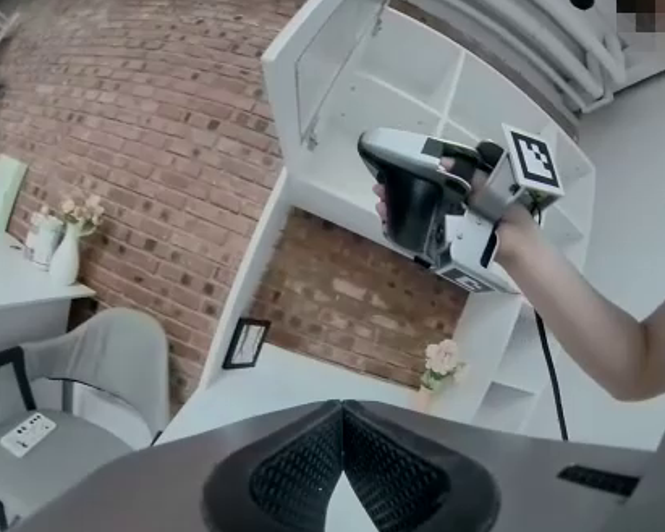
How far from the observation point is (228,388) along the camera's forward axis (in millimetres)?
528

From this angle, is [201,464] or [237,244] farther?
[237,244]

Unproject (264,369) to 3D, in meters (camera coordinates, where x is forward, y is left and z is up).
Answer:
(0.702, 0.212, -0.317)

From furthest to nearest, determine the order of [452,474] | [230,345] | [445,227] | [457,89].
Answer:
[457,89] > [230,345] > [445,227] > [452,474]

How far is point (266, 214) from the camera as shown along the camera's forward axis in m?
0.49

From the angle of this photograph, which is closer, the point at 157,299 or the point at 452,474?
the point at 452,474

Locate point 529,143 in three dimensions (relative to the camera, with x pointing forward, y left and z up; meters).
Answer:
(0.176, -0.180, 0.117)

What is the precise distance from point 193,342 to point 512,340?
46.94 inches

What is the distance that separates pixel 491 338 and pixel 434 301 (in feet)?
0.90

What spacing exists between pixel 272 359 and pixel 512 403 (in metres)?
0.86

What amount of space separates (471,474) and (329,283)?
0.78 metres

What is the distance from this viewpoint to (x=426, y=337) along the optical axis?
87.2cm

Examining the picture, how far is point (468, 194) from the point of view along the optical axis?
19.4cm

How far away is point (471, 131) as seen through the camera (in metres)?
0.85

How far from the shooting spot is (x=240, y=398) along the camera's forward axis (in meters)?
0.51

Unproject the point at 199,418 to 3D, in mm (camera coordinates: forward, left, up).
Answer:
(384, 255, -285)

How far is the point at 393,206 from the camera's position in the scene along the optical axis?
23.6cm

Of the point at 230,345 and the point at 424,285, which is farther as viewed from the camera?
the point at 424,285

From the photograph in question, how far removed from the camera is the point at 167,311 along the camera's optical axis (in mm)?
740

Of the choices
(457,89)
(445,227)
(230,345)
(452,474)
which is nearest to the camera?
(452,474)

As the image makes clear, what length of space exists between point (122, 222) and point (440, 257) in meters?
1.00

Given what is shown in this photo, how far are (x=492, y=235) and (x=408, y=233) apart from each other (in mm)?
80

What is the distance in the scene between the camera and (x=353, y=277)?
0.83 meters
